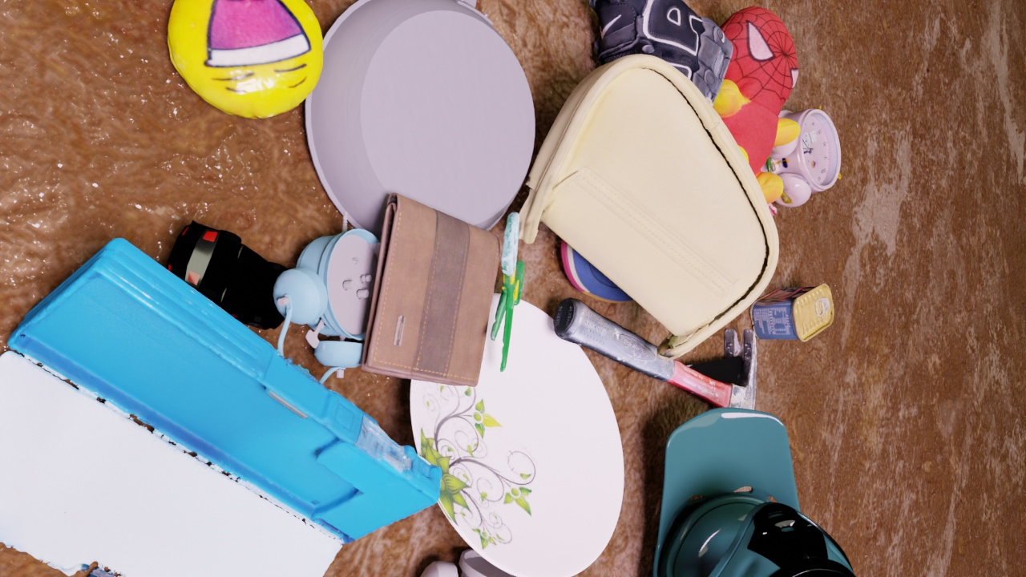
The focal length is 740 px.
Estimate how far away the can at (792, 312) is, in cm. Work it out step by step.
Edges: (752, 320), (834, 310)
Physical size across the view: about 10.1 cm
Size in pixels = sqrt((834 - 752)^2 + (320 - 310)^2) = 83 px
Depth = focal length * physical size / size in pixels = 740 * 10.1 / 83 = 90.0 cm
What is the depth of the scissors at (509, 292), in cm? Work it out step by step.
Edges: (519, 223), (500, 368)
Physical size across the view: about 11.3 cm
Size in pixels = sqrt((519 - 500)^2 + (368 - 223)^2) = 146 px
Depth = focal length * physical size / size in pixels = 740 * 11.3 / 146 = 57.3 cm
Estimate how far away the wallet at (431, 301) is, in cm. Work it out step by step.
Edges: (439, 211), (414, 379)
Physical size across the view: about 12.0 cm
Size in pixels = sqrt((439 - 414)^2 + (379 - 211)^2) = 170 px
Depth = focal length * physical size / size in pixels = 740 * 12.0 / 170 = 52.2 cm
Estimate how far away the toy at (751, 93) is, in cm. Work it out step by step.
Edges: (763, 8), (767, 202)
Physical size across the view: about 21.5 cm
Size in pixels = sqrt((767 - 763)^2 + (202 - 8)^2) = 194 px
Depth = focal length * physical size / size in pixels = 740 * 21.5 / 194 = 82.0 cm
